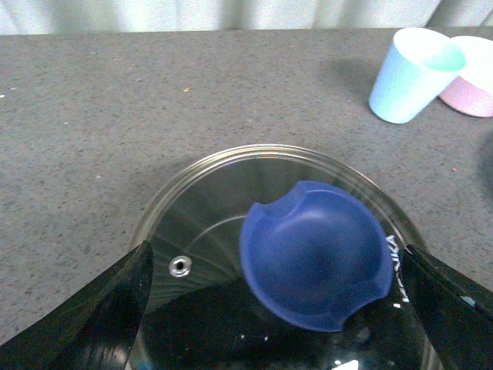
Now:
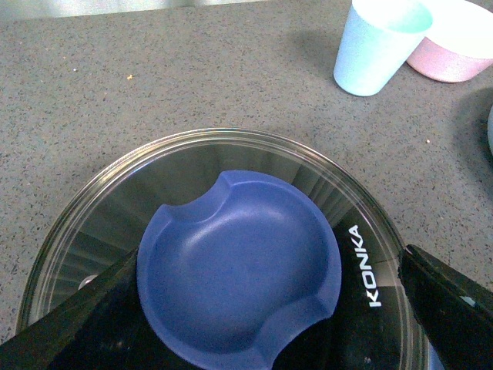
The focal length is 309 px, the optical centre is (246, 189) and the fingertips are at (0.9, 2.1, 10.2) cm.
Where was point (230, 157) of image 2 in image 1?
[285, 170]
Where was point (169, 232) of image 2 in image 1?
[262, 223]
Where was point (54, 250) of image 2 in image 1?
[146, 232]
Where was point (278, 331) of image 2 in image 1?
[345, 303]
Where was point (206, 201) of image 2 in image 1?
[286, 201]
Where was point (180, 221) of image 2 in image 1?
[269, 216]
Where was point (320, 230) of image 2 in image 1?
[374, 234]
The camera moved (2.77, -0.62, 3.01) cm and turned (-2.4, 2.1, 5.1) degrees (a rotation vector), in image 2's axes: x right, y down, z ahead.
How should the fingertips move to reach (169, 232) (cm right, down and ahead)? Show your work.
Match in image 1: (262, 223)
Lens distortion: small
Without the rotation = (262, 223) rotated by (2.4, -2.1, -5.1) degrees = (253, 209)
Parallax in x = 253 - 169 = 84 px
Pixels from centre = 253 - 246 = 7 px
Depth = (focal length * move right - pixels from centre * move ahead) / parallax = (309 * 2.77 - 7 * 3.01) / 84 = (855.93 - 21.07) / 84 = 834.86 / 84 = 9.9 cm
Right of the camera = (x - centre x) * depth / focal length = (169 - 246) * 9.9 / 309 = -2.5 cm
Down from the camera = (y - centre y) * depth / focal length = (232 - 189) * 9.9 / 309 = 1.4 cm
From the fingertips = (right, down, depth) - fingertips = (-2.5, 1.4, 9.9) - (0.9, 2.1, 10.2) = (-3.4, -0.7, -0.3) cm
Is that point where the fingertips would close? maybe
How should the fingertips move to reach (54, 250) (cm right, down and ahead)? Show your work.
Match in image 1: (146, 232)
Lens distortion: small
Without the rotation = (146, 232) rotated by (2.4, -2.1, -5.1) degrees = (138, 229)
Parallax in x = 138 - 54 = 84 px
Pixels from centre = 138 - 246 = -108 px
Depth = (focal length * move right - pixels from centre * move ahead) / parallax = (309 * 2.77 - (-108) * 3.01) / 84 = (855.93 - (-325.08)) / 84 = 1181.01 / 84 = 14.1 cm
Right of the camera = (x - centre x) * depth / focal length = (54 - 246) * 14.1 / 309 = -8.8 cm
Down from the camera = (y - centre y) * depth / focal length = (250 - 189) * 14.1 / 309 = 2.8 cm
From the fingertips = (right, down, depth) - fingertips = (-8.8, 2.8, 14.1) - (0.9, 2.1, 10.2) = (-9.7, 0.7, 3.9) cm
Is that point where the fingertips would close? no
